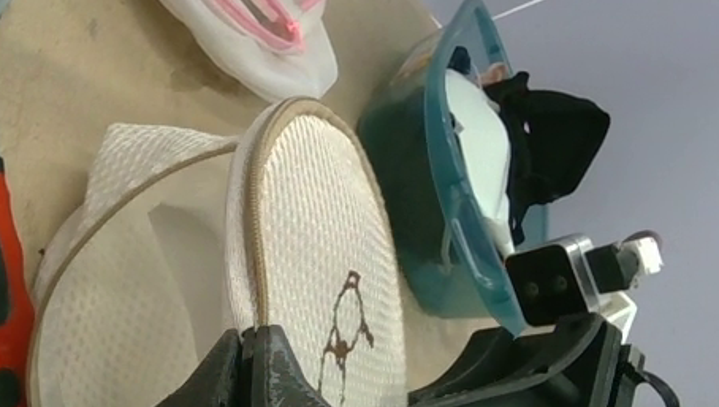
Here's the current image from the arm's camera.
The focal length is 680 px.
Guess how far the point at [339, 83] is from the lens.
Approx. 55.7 cm.

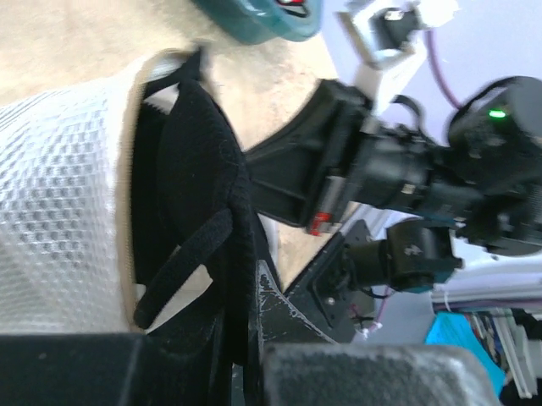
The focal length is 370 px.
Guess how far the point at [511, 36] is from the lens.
Approx. 56.8 cm.

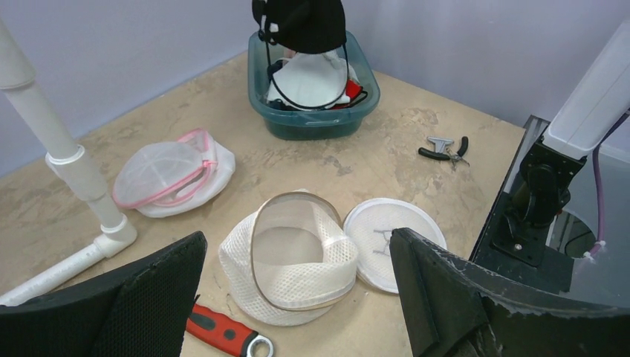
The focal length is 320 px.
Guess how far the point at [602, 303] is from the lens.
Approx. 43.9 cm.

